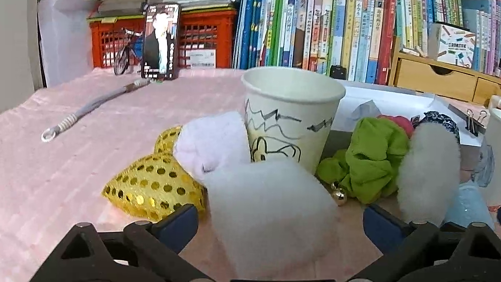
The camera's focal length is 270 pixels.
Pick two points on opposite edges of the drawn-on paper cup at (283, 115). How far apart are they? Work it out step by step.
Actual size: about 5.9 cm
Opposite edges: (245, 107), (330, 126)
Apparent size = sqrt((330 - 245)^2 + (126 - 107)^2) = 87 px
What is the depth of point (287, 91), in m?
0.22
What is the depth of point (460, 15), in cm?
56.1
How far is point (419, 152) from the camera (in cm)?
17.5
